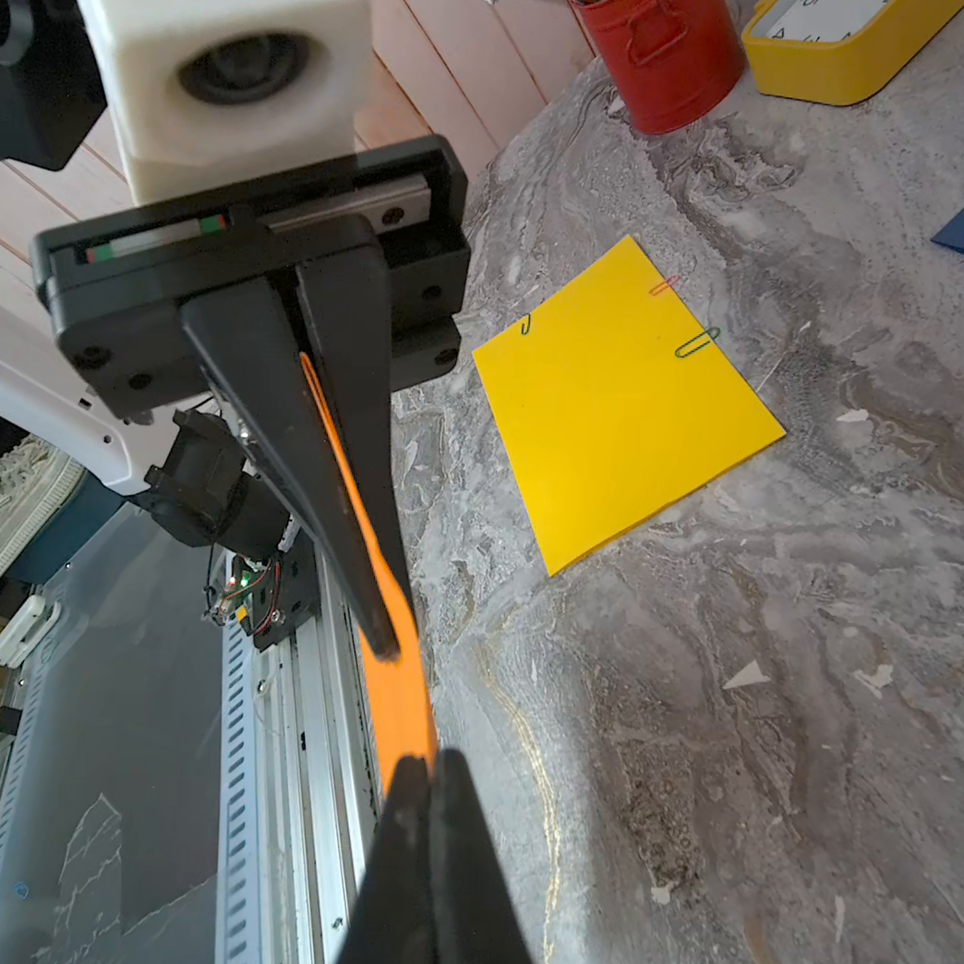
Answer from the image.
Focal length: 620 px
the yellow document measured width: 15.2 cm
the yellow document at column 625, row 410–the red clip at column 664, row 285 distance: 9.4 cm
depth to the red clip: 43.1 cm
